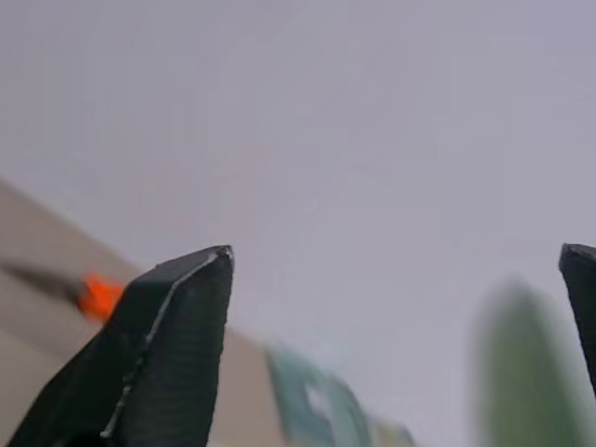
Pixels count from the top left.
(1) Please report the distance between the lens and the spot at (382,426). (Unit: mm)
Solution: 706
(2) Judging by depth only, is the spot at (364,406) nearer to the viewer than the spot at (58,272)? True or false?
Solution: false
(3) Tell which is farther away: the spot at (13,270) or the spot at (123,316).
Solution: spot at (13,270)
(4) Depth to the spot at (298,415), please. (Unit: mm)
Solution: 592
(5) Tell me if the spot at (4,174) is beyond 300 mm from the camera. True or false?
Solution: true
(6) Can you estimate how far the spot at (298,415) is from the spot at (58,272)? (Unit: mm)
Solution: 280
